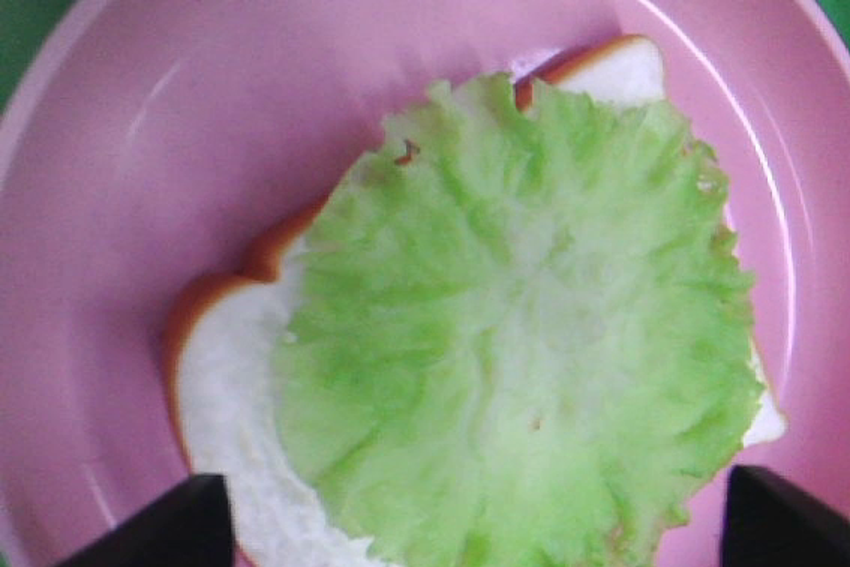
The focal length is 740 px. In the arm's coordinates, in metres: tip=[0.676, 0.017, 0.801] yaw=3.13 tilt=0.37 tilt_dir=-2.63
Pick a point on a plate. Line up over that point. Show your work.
Plate: at (171, 126)
Where the gripper would land: (415, 446)
Gap right in the picture ≈ -0.045 m
Gap up in the picture ≈ 0.063 m
Picture right, in the arm's axes = (cos(yaw), sin(yaw)) = (cos(3.13), sin(3.13)) = (-1.000, 0.012)
Picture up, in the arm's axes = (-sin(yaw), cos(yaw)) = (-0.012, -1.000)
Move = gap right × picture right + gap up × picture up = -0.045 × (-1.000, 0.012) + 0.063 × (-0.012, -1.000) = (0.044, -0.064) m
Target = tip + move = (0.676, 0.017) + (0.044, -0.064) = (0.720, -0.047) m
Distance to move = √(0.044² + (-0.064)²) = 0.078 m
Lined up before the move (within 0.02 m)? 0.078 ≥ 0.02, so no
